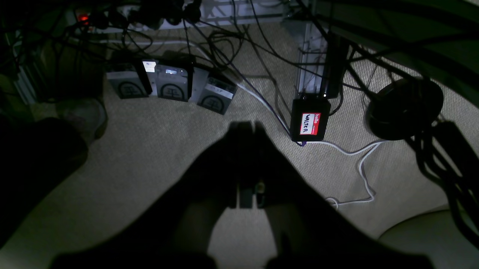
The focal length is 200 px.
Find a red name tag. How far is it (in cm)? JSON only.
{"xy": [309, 123], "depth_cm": 57.9}
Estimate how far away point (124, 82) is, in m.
0.573
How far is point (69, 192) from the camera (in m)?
0.974
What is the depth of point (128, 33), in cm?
52.6
